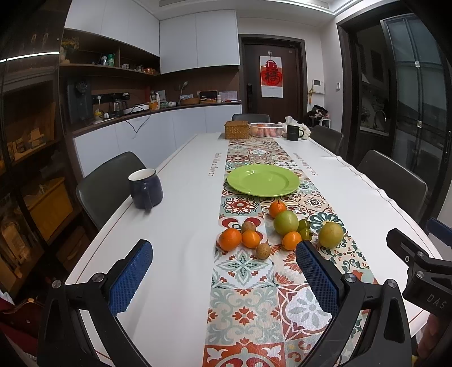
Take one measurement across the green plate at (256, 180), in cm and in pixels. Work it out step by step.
True size ≈ 21.8 cm
Edges: (227, 180), (299, 180)
Size in the image = 299 - 227 = 72 px
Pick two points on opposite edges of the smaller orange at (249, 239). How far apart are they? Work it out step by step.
True size ≈ 3.1 cm
Edges: (244, 245), (256, 233)
Size in the image = sqrt((256 - 244)^2 + (245 - 233)^2) = 17 px
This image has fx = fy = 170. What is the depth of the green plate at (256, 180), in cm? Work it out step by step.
Depth = focal length * true size / size in the image = 170 * 21.8 / 72 = 51.5 cm
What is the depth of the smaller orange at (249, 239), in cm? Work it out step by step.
Depth = focal length * true size / size in the image = 170 * 3.1 / 17 = 31.0 cm
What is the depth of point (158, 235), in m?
0.34
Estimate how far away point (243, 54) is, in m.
1.92
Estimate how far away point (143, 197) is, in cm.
38.8
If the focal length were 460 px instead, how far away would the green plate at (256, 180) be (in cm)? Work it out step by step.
Depth = focal length * true size / size in the image = 460 * 21.8 / 72 = 139.3 cm
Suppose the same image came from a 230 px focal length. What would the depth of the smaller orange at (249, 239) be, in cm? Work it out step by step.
Depth = focal length * true size / size in the image = 230 * 3.1 / 17 = 41.9 cm
